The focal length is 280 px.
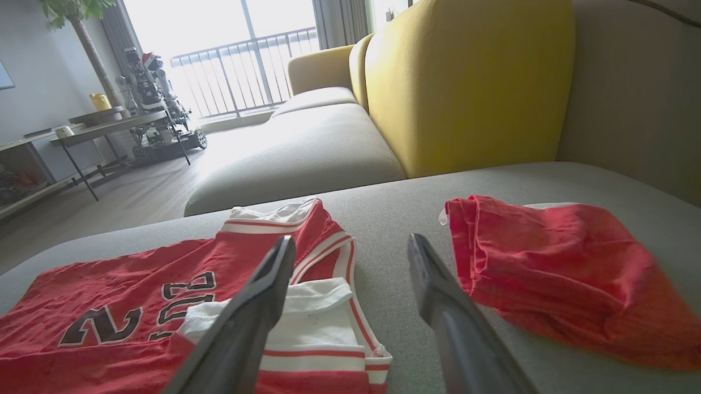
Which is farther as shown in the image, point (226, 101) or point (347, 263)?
point (226, 101)

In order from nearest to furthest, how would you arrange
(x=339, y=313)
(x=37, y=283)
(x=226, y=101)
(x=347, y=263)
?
(x=339, y=313), (x=347, y=263), (x=37, y=283), (x=226, y=101)

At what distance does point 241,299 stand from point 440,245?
0.254 metres

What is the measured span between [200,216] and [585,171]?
65.2 centimetres

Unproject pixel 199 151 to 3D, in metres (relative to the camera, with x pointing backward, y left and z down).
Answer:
(-2.631, 1.431, -0.431)

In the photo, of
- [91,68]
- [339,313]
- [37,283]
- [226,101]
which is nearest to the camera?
[339,313]

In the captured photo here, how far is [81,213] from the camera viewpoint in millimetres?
1745

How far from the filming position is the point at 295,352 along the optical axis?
200 mm

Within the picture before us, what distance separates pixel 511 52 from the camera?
50.1cm

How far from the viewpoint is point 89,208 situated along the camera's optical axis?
1.815m

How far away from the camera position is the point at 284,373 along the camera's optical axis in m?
0.186

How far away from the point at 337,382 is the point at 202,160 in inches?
100.08

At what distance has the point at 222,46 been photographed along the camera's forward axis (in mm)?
3231

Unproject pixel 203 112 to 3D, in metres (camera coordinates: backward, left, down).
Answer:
(-3.552, 1.885, -1.086)

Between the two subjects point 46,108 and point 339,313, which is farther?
point 46,108

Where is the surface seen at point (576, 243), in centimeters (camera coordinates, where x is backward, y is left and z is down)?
(-22.1, -17.8, 3.7)

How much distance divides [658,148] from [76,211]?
2696mm

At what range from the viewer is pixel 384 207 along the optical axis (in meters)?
0.393

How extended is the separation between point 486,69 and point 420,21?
152 mm

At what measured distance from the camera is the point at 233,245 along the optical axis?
1.101 ft

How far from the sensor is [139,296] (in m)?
0.290

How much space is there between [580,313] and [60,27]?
3724mm

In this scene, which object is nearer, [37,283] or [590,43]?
[37,283]
